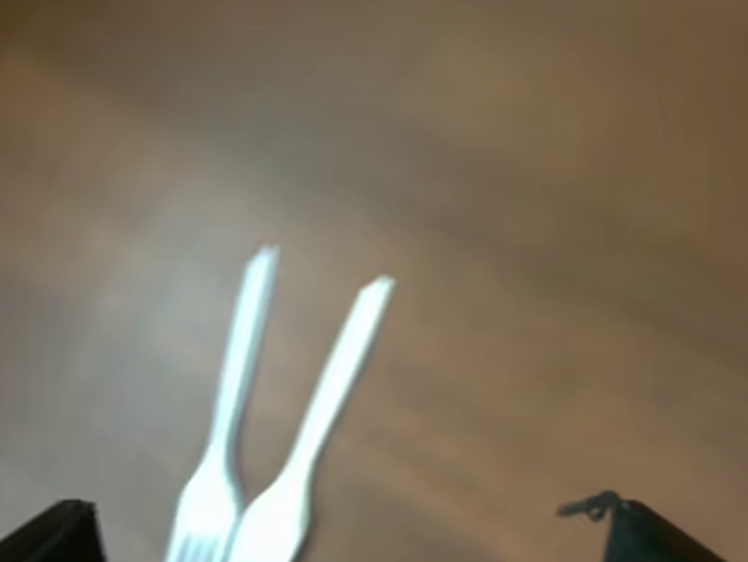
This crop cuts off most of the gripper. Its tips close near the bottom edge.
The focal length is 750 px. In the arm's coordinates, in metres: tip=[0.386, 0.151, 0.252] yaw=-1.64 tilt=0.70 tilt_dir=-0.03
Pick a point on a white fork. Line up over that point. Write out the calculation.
White fork: at (205, 521)
Going straight down, the gripper lands at: (373, 479)
Gap right in the picture: about -0.080 m
Gap up in the picture: about -0.021 m
Picture right, in the arm's axes = (cos(yaw), sin(yaw)) = (cos(-1.64), sin(-1.64)) = (-0.069, -0.998)
Picture up, in the arm's axes = (-sin(yaw), cos(yaw)) = (0.998, -0.069)
Move = gap right * picture right + gap up * picture up = -0.080 * (-0.069, -0.998) + (-0.021) * (0.998, -0.069) = (-0.015, 0.081) m
New position = tip + move = (0.386, 0.151) + (-0.015, 0.081) = (0.371, 0.232) m
Length of the move = sqrt((-0.015)^2 + 0.081^2) = 0.082 m
Lined up to begin with (within 0.02 m)? 0.082 >= 0.02, so no
